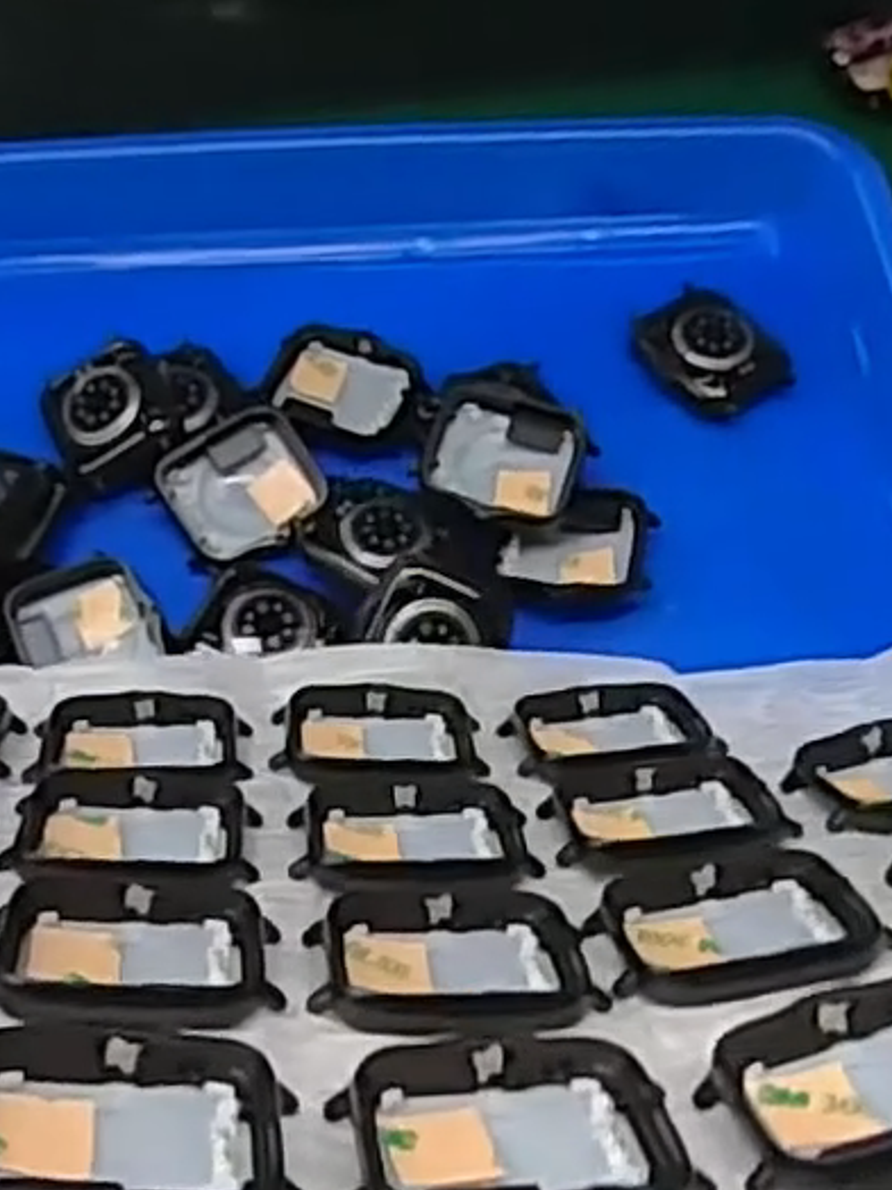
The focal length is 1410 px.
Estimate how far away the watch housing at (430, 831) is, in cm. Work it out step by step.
Edge pixels: (294, 828), (524, 818)
Actual size ≈ 4.6 cm
Size in the image = sqrt((524 - 294)^2 + (828 - 818)^2) = 230 px
Distance from the camera = focal length * actual size / size in the image = 1410 * 4.6 / 230 = 28.2 cm
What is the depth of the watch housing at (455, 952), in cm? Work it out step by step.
Edge pixels: (310, 1006), (603, 996)
Actual size ≈ 5.0 cm
Size in the image = sqrt((603 - 310)^2 + (1006 - 996)^2) = 293 px
Distance from the camera = focal length * actual size / size in the image = 1410 * 5.0 / 293 = 24.1 cm
